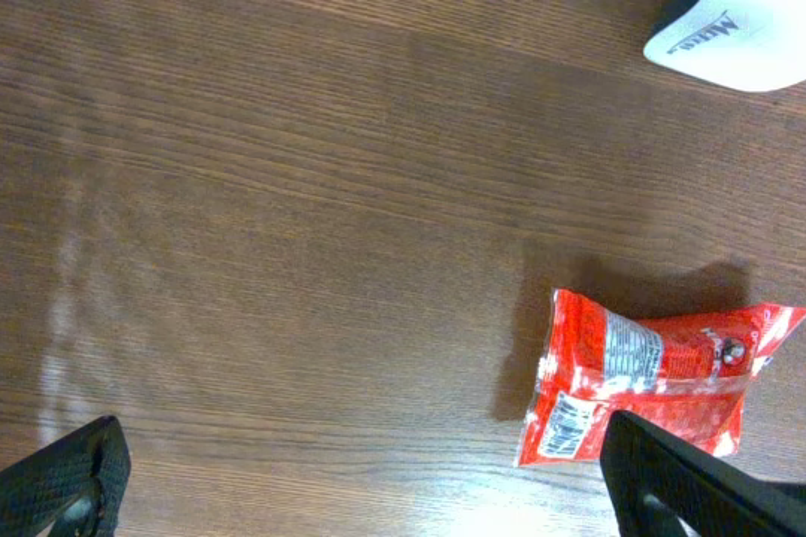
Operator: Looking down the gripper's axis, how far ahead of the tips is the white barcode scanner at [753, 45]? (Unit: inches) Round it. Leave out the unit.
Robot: 8
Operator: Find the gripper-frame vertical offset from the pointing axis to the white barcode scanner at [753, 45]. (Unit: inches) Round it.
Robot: up: 3
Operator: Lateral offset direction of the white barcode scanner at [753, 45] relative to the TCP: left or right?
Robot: right
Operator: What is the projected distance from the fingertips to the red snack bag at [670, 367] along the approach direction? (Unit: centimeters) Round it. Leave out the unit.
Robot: 16
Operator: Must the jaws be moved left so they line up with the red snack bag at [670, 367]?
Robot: no
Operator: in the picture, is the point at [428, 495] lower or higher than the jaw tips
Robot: lower
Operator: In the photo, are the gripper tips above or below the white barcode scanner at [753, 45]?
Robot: below
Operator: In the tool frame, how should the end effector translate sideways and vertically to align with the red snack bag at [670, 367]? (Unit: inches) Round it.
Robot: right: 7 and down: 4
